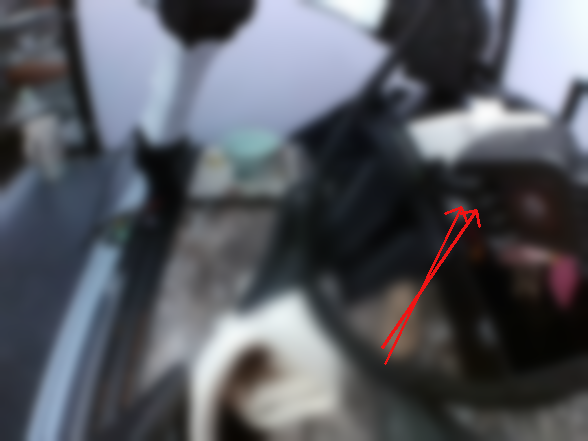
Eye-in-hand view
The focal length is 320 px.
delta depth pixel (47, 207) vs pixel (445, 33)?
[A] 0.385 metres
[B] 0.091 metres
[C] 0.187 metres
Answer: A
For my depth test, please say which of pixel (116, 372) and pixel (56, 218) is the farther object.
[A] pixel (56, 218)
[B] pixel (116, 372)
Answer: A
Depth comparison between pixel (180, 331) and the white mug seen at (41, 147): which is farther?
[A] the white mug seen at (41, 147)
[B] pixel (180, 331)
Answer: A
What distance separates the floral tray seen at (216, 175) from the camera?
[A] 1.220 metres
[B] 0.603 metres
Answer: B
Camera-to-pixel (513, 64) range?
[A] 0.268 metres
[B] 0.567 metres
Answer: B
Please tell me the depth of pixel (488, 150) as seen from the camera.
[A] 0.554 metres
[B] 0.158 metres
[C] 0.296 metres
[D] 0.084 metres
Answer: D
